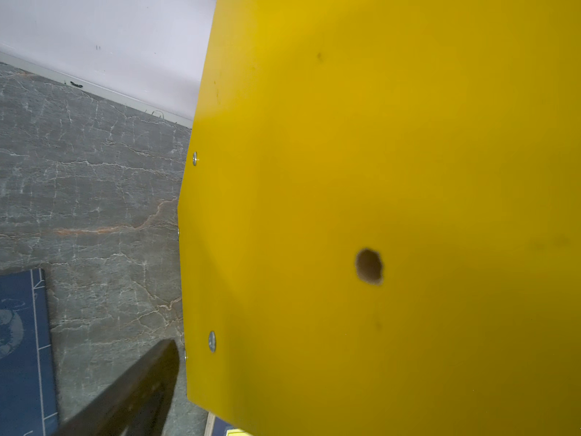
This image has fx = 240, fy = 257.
1. Order the surface at <13, 112> and the surface at <54, 311> by distance to the camera: which is closest?
surface at <54, 311>
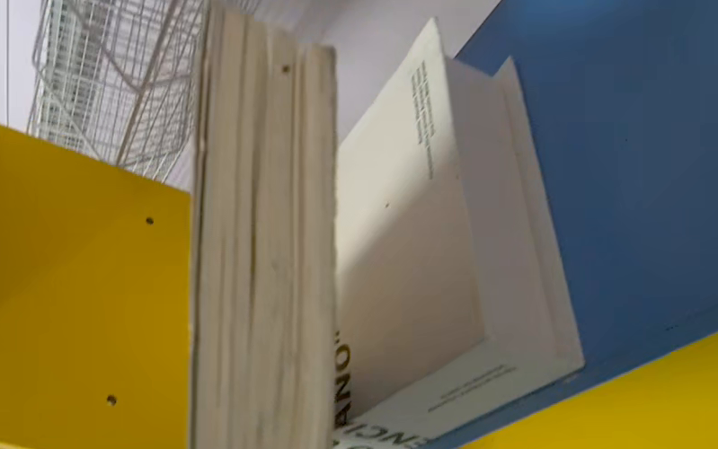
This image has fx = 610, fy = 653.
2. Order the surface at <60, 321> and the surface at <322, 129> by distance to the camera: which is closest?
surface at <322, 129>
